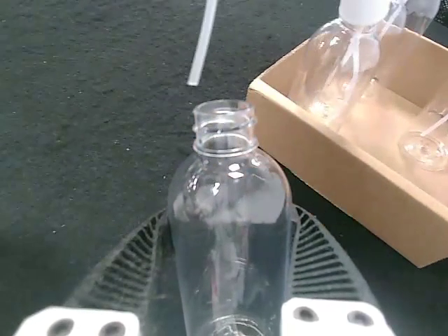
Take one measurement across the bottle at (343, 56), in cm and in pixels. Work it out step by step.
Real size ≈ 4.3 cm
Edges: (307, 44), (375, 68)
Size in the image = √((375 - 307)² + (68 - 44)²) = 72 px
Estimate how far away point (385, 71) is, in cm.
26.6
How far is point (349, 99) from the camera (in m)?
0.192
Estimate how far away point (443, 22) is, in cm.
34.6
